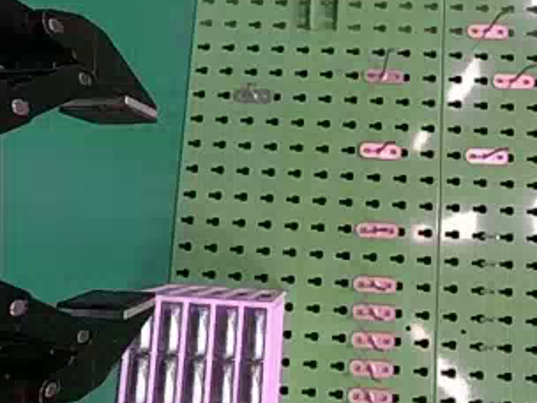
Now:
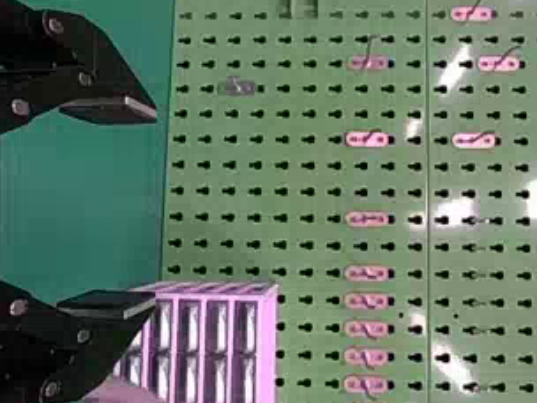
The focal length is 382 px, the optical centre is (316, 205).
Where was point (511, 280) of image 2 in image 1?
[520, 297]
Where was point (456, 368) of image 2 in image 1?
[462, 384]
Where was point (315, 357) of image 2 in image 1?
[320, 367]
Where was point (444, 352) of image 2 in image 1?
[450, 368]
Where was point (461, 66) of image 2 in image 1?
[477, 82]
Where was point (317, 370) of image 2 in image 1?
[322, 380]
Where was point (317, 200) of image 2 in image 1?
[328, 209]
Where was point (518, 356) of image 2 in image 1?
[525, 374]
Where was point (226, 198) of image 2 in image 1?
[238, 204]
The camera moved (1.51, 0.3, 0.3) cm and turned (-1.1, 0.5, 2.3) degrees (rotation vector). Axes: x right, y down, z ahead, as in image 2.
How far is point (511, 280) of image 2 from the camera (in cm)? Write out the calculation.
Same point in image 1: (520, 297)
Lens distortion: small
Without the rotation = (520, 297) rotated by (1.1, -0.5, -2.3) degrees = (518, 281)
Shift in x = 518 - 511 = 7 px, too small to triangulate
Estimated depth ≈ 68.8 cm
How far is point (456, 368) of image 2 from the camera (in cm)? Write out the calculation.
Same point in image 1: (462, 384)
Lens distortion: small
Without the rotation = (462, 384) rotated by (1.1, -0.5, -2.3) degrees = (464, 369)
Shift in x = 464 - 456 = 8 px, too small to triangulate
Estimated depth ≈ 67.9 cm
